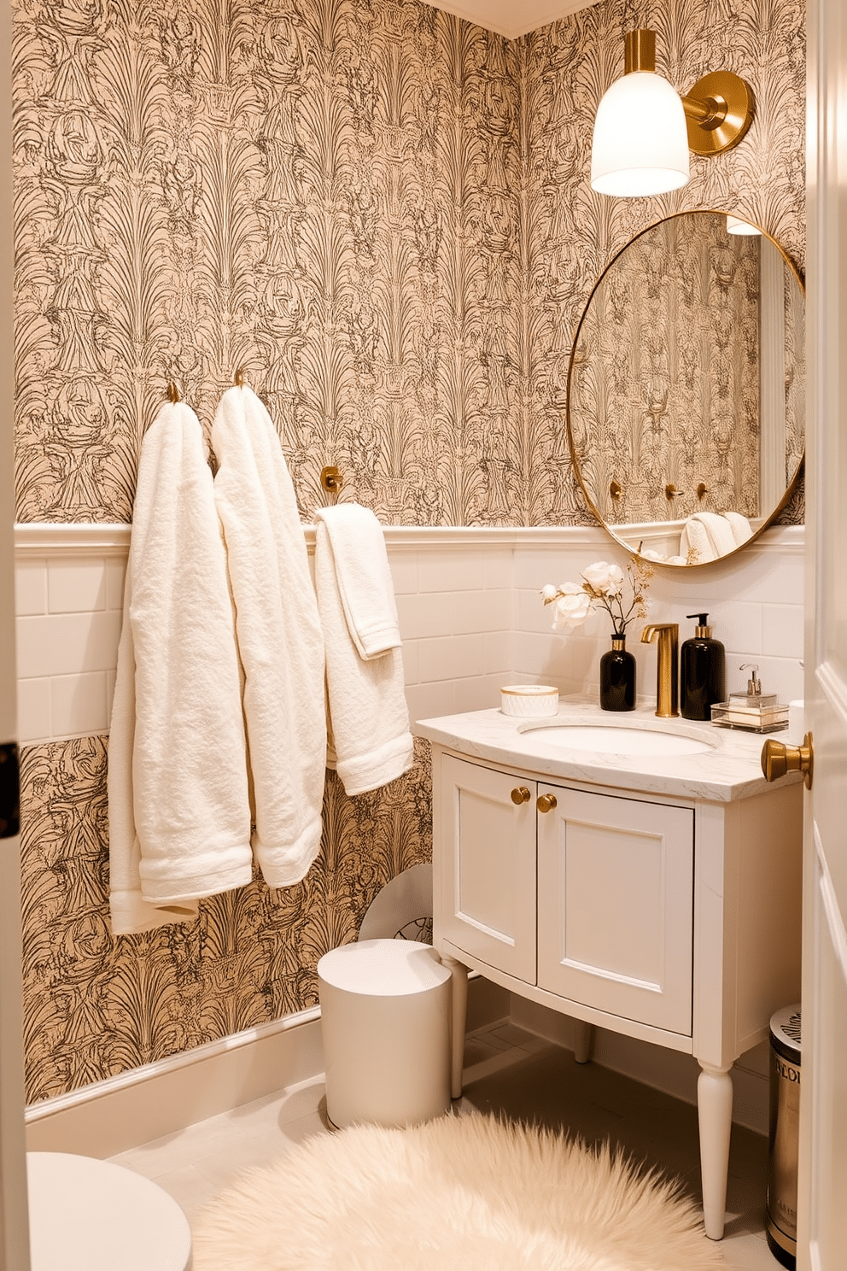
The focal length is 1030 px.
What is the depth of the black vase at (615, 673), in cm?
228.3
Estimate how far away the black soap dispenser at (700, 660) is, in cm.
213.7
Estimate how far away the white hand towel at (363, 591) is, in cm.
218.0
